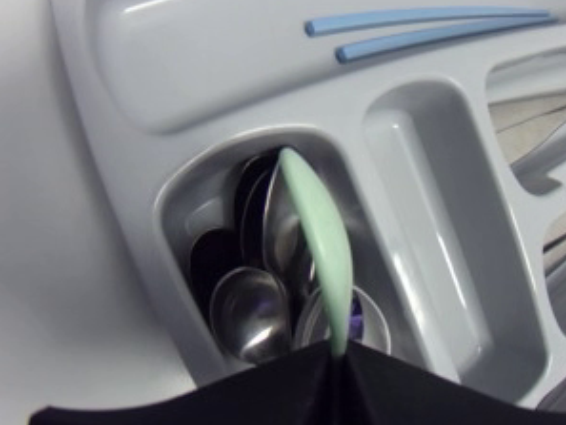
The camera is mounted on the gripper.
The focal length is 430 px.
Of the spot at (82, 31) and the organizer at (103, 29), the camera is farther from the organizer at (103, 29).
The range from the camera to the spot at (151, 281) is 0.12 metres.
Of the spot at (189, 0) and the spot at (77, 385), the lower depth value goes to the spot at (77, 385).
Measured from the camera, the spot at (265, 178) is 0.13 metres away.
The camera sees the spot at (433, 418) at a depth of 0.05 metres.
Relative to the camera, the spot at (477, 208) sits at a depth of 0.15 metres.
